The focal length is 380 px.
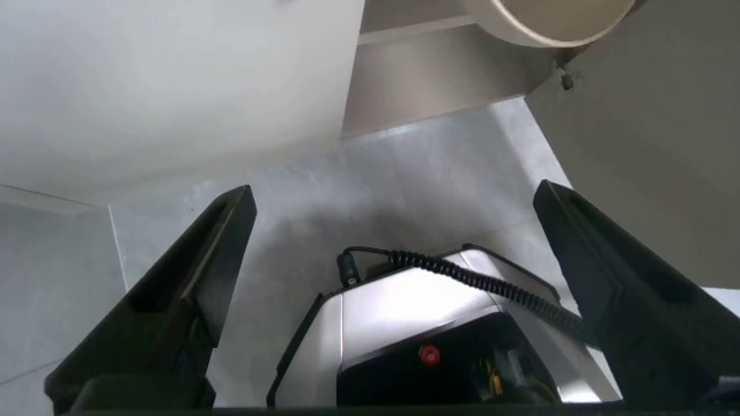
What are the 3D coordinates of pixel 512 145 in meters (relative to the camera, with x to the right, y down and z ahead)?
(0.322, -0.153, 0.846)

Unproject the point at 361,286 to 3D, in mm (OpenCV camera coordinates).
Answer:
(-11, 99, 511)

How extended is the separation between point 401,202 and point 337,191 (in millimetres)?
136

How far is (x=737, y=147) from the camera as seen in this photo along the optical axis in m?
0.447

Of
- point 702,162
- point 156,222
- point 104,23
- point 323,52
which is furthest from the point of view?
point 156,222

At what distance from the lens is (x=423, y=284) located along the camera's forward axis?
51.6 centimetres

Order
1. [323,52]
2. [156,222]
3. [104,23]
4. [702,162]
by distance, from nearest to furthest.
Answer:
1. [104,23]
2. [323,52]
3. [702,162]
4. [156,222]

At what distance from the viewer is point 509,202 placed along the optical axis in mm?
823

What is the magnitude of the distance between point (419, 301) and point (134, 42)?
41.9 centimetres

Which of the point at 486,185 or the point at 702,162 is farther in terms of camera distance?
the point at 486,185

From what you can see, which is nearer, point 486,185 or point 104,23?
point 104,23

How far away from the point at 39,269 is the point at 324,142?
423 mm

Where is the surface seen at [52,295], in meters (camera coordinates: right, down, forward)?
(-0.415, 0.108, 0.488)

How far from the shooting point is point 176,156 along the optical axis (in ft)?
1.614

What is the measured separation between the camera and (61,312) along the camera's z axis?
0.498m

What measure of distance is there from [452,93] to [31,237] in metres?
0.678

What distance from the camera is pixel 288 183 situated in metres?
0.751

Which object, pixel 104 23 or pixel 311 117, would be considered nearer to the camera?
pixel 104 23

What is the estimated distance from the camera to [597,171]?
656mm

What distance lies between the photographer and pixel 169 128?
406 millimetres

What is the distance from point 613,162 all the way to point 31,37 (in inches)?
28.40

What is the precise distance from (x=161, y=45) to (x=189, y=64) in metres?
0.032

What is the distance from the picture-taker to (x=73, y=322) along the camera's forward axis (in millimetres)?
516
